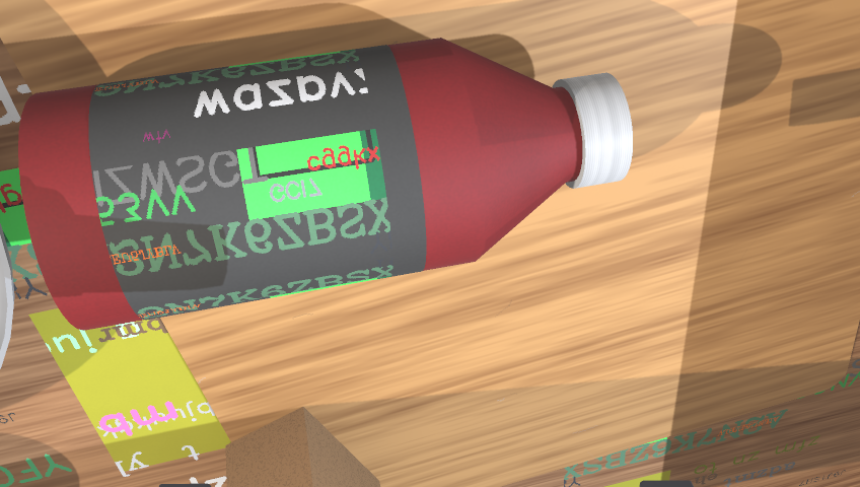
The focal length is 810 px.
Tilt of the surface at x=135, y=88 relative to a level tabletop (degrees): 85
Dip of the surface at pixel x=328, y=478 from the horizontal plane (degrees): 90
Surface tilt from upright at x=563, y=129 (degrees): 42
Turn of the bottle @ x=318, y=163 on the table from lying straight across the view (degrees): 3
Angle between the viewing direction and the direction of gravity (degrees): 40
